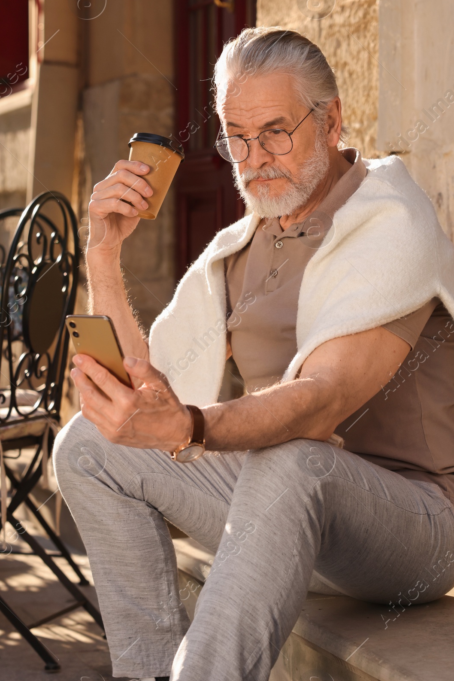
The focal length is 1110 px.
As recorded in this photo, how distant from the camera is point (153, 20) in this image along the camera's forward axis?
5065 mm

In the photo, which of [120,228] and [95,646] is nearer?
[120,228]

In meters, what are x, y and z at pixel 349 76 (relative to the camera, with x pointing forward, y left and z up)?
(3.49, -0.38, 0.83)

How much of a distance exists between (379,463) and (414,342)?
270mm

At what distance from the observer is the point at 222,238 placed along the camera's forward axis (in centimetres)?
265

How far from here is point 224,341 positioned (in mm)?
2585

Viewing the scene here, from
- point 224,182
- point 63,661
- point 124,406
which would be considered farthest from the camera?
point 224,182

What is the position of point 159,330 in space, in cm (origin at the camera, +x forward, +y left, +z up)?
(270, 16, 2)

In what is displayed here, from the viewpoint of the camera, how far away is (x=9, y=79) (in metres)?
6.31

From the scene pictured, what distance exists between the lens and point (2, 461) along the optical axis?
3.04 meters

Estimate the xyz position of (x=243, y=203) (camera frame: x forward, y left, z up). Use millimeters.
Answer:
(4579, -66, 562)

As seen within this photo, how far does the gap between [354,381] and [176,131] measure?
332 cm

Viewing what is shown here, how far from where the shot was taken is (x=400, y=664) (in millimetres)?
1968

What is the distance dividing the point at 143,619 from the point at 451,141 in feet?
5.12

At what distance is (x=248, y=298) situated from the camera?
2.51 meters

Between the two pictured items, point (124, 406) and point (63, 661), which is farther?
point (63, 661)

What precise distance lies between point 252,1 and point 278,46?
2492 millimetres

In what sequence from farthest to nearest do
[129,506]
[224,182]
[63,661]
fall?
1. [224,182]
2. [63,661]
3. [129,506]

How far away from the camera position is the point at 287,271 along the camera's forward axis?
8.04ft

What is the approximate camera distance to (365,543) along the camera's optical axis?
6.73 feet

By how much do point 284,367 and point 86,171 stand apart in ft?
10.4

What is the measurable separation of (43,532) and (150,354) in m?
2.45

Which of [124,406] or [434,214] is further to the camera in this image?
[434,214]
